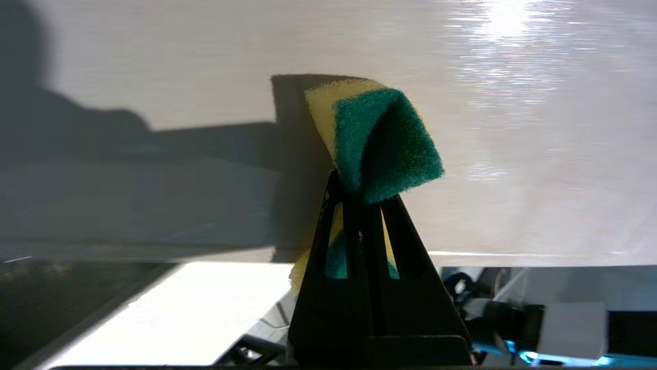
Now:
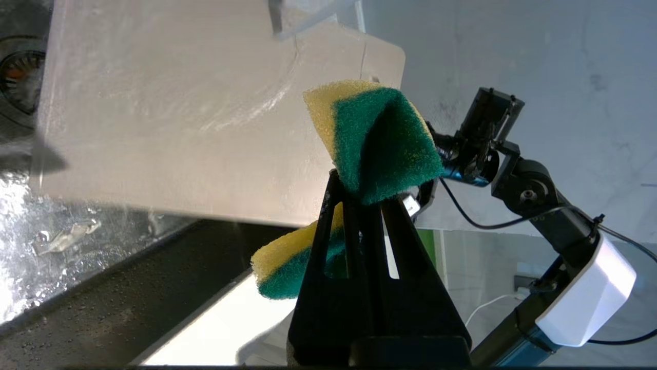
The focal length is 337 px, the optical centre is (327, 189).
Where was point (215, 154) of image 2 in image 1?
out of view
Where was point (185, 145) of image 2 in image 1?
out of view
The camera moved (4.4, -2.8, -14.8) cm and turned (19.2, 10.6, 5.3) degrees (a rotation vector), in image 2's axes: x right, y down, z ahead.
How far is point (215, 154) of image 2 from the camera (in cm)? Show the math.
Match in image 1: out of view, so can't triangulate
Estimated depth: about 37.8 cm
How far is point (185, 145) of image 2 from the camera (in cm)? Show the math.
Match in image 1: out of view, so can't triangulate
Estimated depth: about 36.3 cm
